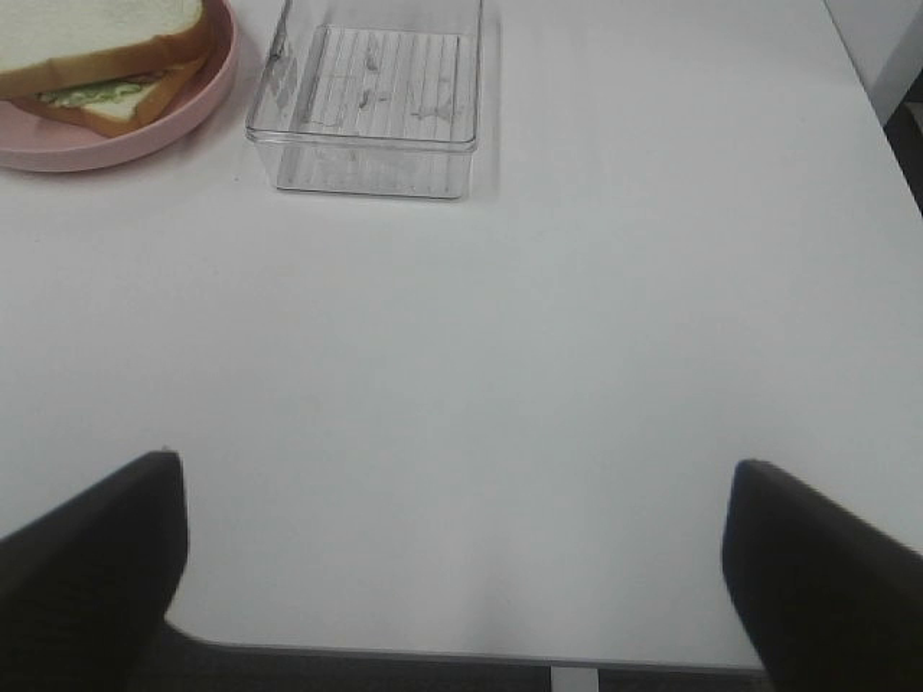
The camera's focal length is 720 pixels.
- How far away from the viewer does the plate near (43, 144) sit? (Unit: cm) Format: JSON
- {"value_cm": 45.5}
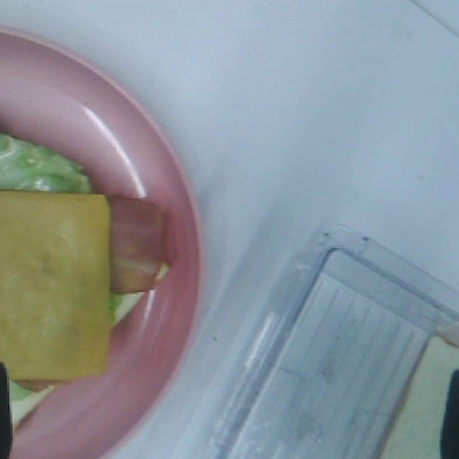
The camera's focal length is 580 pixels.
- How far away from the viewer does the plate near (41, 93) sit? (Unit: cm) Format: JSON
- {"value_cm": 27.0}
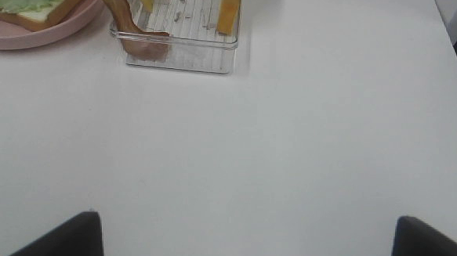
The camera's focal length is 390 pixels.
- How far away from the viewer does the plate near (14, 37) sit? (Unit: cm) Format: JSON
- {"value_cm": 40.9}
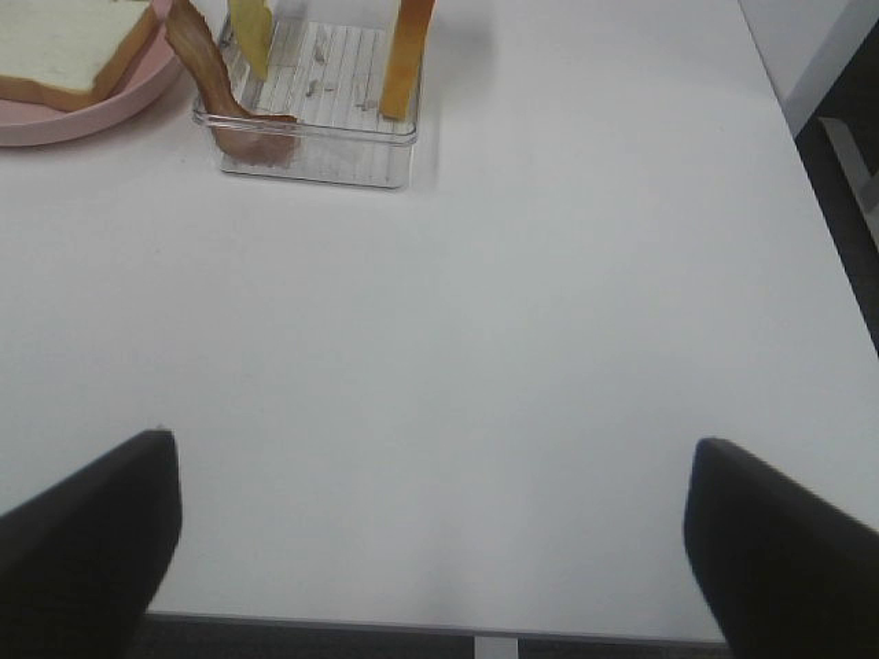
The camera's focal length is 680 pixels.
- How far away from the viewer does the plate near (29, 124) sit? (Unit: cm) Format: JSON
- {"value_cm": 40.9}
